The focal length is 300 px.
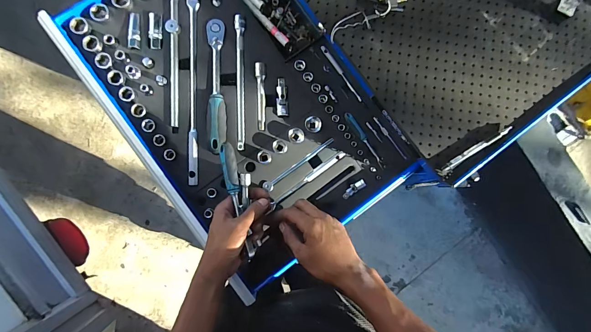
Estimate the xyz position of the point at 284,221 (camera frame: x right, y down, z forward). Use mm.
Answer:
(-20, 102, 558)

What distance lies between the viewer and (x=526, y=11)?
20.54 inches

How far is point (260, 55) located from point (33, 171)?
1.42 meters

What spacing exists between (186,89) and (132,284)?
1.25 meters

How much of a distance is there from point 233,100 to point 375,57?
0.859 feet

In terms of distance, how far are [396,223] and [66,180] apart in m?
1.57

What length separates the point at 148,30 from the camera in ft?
1.83

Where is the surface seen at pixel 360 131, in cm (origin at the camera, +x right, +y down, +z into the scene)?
(12.2, -6.6, 57.3)

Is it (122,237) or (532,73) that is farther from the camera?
(122,237)

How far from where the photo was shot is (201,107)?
553mm

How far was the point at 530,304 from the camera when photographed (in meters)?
1.39

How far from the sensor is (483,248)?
145.3 cm

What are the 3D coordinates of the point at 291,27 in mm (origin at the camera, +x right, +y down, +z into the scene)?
(-8, -271, 593)

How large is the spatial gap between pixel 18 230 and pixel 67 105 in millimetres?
1131

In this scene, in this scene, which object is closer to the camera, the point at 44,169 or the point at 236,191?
the point at 236,191

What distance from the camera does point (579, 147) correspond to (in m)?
1.55

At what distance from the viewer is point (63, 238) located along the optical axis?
60.7 cm

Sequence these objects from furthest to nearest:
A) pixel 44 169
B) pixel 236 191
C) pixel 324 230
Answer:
pixel 44 169
pixel 324 230
pixel 236 191

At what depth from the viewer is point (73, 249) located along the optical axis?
606mm

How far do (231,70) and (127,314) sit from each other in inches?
53.13

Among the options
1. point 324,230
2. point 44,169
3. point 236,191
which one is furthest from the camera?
point 44,169

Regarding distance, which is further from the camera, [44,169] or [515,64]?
[44,169]

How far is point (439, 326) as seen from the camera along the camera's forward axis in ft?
4.72
